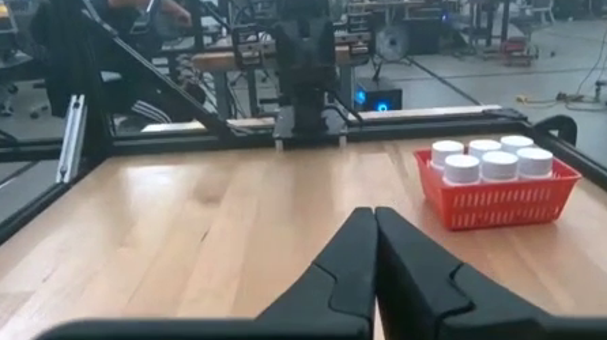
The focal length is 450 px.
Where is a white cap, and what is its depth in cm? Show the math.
Location: (460, 165)
Edge pixels: (445, 169), (479, 169)
Apparent size = 479 − 445 = 34 px
True size ≈ 3.4 cm
Distance = focal length × true size / apparent size = 450 × 3.4 / 34 = 45.0 cm
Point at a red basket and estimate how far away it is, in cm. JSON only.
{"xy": [481, 206], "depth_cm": 46.0}
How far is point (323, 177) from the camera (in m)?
0.64
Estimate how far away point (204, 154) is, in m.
0.75
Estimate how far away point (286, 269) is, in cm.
42.4
